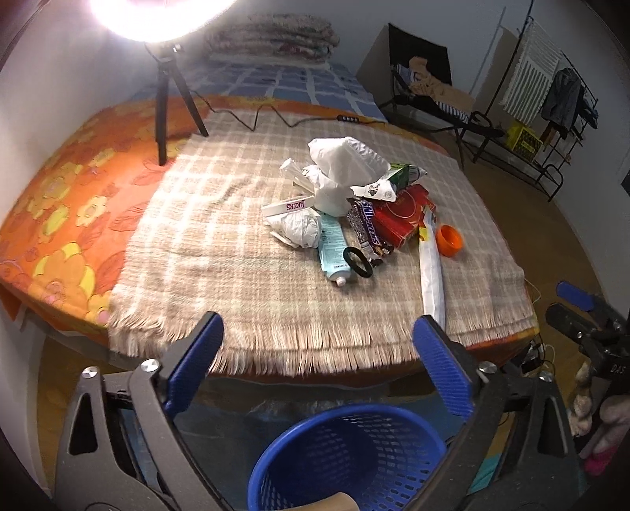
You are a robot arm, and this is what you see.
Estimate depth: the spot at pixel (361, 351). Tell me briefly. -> About 227mm from the camera.
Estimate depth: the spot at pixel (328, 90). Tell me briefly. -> About 811mm from the camera.
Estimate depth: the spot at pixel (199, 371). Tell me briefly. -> About 79mm from the camera.
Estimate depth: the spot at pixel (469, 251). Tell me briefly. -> About 357mm from the camera.
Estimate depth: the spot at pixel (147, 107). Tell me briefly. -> About 487mm from the camera.
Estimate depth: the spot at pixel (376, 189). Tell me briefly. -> About 313mm from the camera.
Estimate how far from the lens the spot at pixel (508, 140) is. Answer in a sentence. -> It's 1449mm away.
